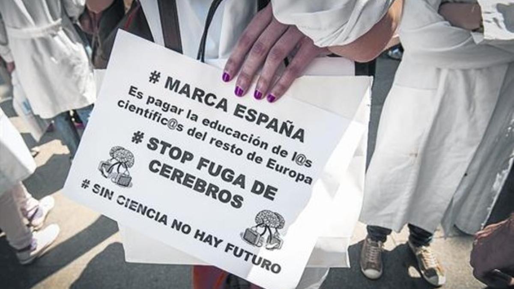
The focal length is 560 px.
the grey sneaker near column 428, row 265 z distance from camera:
174.2cm
